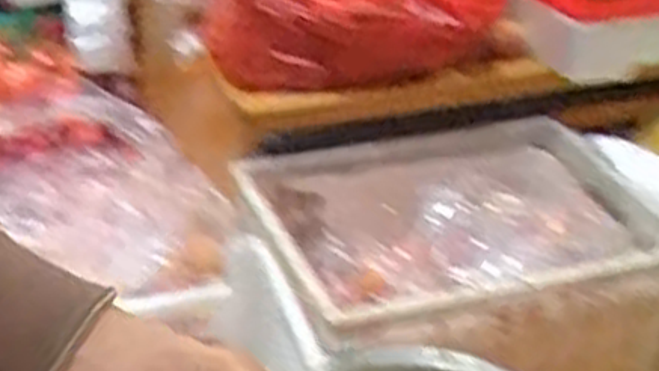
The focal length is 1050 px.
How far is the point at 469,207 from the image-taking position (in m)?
1.327

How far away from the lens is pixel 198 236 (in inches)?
59.96

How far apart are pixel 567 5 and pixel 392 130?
0.299m

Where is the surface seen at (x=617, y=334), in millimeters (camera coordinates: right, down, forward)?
(359, 184, 1333)

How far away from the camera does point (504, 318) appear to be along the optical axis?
127.5 cm

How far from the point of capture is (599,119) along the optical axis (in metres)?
1.455

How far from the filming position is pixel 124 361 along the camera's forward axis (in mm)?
447

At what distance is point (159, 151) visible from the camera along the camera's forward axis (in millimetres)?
1781

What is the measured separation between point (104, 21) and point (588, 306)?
1.141 meters

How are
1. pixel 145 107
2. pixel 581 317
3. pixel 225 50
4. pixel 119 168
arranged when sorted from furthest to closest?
pixel 145 107 → pixel 119 168 → pixel 225 50 → pixel 581 317

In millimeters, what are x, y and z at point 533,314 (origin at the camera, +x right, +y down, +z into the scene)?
(243, 153, 1274)

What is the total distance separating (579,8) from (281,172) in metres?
0.460

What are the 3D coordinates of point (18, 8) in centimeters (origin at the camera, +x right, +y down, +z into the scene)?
(-67.9, -38.6, 226.8)

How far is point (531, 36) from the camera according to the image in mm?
1472

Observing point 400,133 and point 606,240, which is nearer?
point 606,240

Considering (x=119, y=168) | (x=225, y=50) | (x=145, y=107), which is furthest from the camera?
(x=145, y=107)

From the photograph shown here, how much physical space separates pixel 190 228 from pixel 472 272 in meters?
0.463

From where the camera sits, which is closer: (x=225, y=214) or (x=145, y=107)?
(x=225, y=214)

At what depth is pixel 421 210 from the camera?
135.7cm

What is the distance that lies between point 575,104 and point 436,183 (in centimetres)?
24.4

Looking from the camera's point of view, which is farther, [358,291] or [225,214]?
[225,214]

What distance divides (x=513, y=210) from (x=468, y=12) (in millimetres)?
258

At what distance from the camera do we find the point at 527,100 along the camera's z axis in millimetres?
1507
